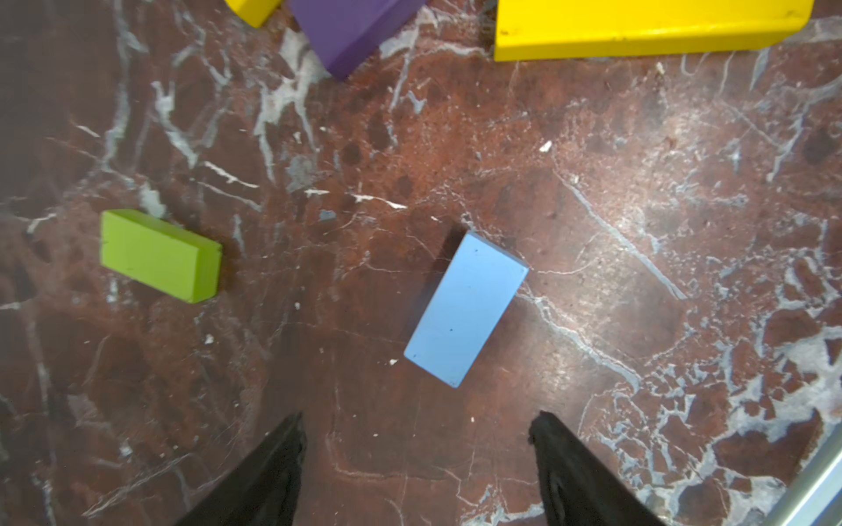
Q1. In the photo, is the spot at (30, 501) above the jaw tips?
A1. no

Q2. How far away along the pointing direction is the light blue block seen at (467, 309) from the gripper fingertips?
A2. roughly 0.041 m

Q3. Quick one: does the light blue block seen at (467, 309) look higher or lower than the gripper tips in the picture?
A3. higher

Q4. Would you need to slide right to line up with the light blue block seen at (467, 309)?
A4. yes

